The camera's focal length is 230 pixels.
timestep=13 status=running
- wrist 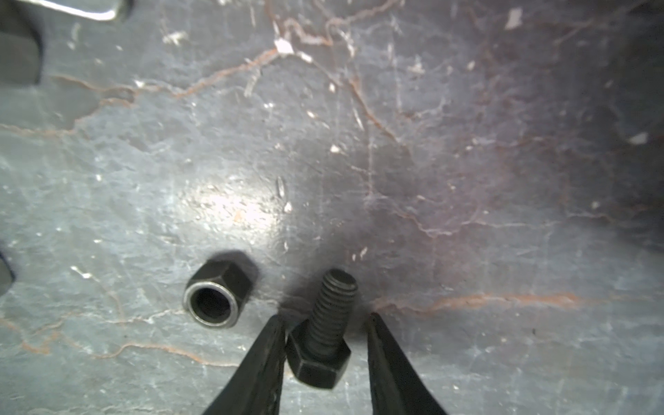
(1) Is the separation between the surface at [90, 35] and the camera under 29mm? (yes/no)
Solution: no
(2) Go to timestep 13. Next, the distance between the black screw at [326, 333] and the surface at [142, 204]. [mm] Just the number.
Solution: 81
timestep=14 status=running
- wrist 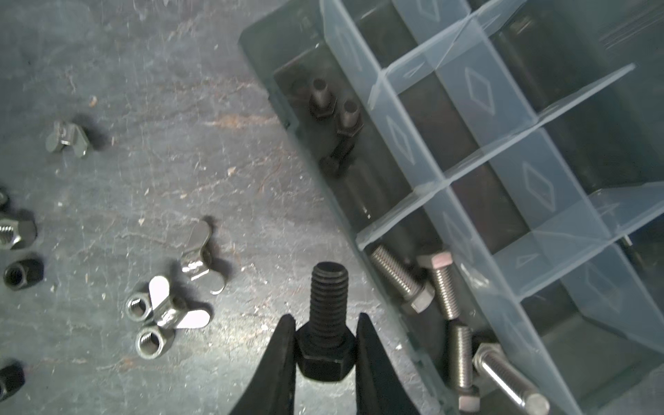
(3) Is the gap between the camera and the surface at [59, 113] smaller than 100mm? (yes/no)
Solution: no
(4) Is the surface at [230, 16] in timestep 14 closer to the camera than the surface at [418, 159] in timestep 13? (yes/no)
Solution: no
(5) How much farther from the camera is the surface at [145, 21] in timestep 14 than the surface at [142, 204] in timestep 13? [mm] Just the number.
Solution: 125
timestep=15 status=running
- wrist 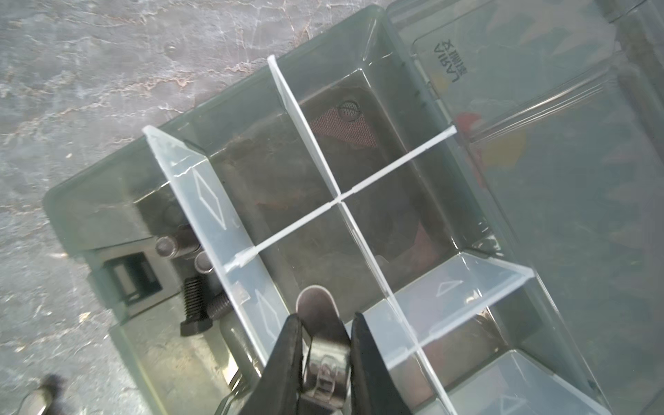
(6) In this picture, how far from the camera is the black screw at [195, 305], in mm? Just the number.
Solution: 147
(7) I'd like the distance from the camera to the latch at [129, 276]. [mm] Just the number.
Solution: 128
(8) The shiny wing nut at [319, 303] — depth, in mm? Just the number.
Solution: 95
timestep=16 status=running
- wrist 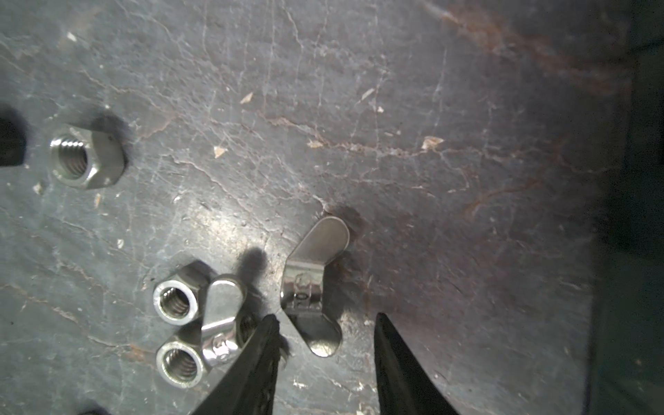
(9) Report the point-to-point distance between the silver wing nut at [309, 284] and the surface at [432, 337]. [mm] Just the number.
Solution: 62
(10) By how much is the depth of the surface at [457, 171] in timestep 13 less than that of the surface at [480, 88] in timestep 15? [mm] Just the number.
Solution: 93
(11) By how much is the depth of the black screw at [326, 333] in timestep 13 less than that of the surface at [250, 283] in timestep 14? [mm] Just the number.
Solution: 111
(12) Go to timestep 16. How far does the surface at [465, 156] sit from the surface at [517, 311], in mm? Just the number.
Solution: 68
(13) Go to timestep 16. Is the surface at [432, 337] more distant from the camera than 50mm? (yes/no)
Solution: yes
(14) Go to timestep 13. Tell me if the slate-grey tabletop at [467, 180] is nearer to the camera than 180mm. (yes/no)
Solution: yes
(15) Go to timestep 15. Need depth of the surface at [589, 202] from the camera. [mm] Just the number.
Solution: 169
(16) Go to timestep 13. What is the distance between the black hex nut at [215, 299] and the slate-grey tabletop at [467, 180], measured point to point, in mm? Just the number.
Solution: 99
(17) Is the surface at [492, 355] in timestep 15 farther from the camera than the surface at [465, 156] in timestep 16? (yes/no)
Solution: yes
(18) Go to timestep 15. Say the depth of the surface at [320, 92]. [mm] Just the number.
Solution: 165
